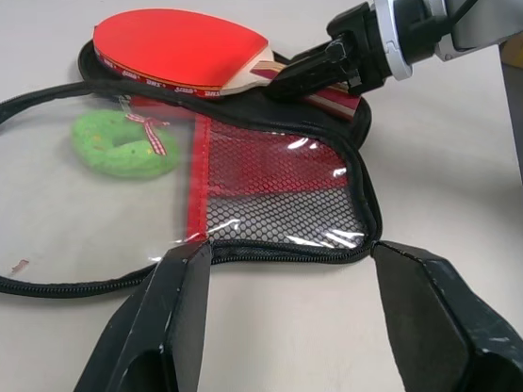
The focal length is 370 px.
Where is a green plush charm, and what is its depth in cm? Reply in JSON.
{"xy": [122, 144], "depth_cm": 24.8}
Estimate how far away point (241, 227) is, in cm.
22.0
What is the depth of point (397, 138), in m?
0.32
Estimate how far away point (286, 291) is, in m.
0.20
